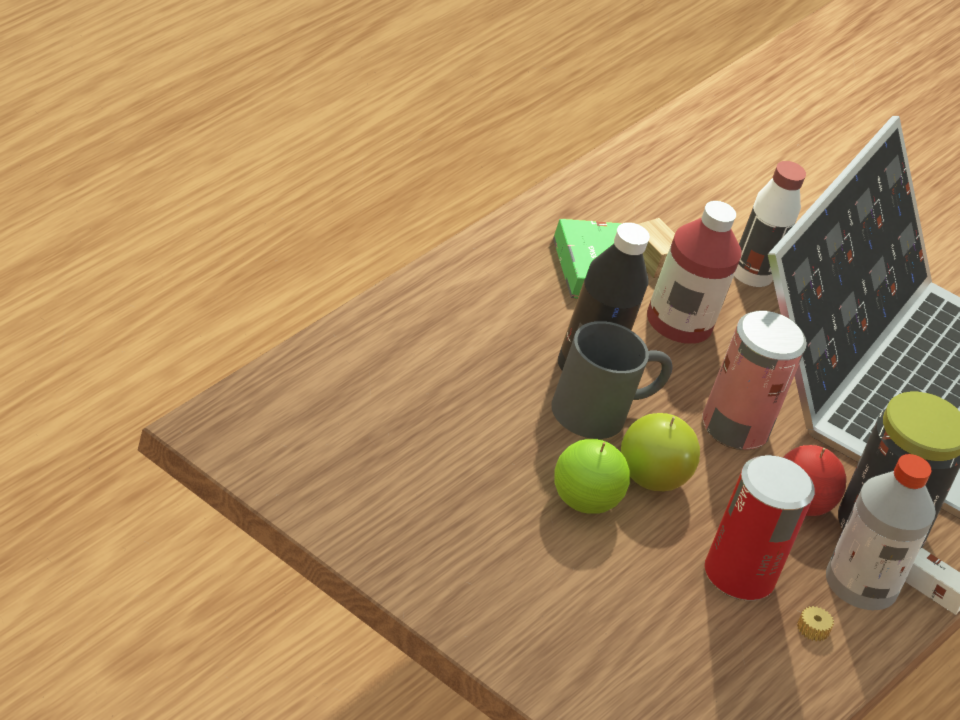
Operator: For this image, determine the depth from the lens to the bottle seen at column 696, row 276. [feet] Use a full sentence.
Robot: The camera is separated from the bottle seen at column 696, row 276 by 9.9 ft.
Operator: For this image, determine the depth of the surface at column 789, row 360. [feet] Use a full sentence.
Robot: The camera is separated from the surface at column 789, row 360 by 9.5 ft.
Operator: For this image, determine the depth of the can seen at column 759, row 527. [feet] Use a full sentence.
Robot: The camera is separated from the can seen at column 759, row 527 by 9.0 ft.
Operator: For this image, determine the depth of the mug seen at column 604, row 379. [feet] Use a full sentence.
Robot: The camera is separated from the mug seen at column 604, row 379 by 9.5 ft.
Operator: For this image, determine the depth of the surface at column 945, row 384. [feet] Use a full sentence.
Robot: The camera is separated from the surface at column 945, row 384 by 10.2 ft.
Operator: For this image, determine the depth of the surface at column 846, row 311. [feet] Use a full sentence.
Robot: The camera is separated from the surface at column 846, row 311 by 10.0 ft.
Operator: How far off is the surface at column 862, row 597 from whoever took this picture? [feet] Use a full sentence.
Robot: In this image, the depth of the surface at column 862, row 597 is roughly 9.3 ft.
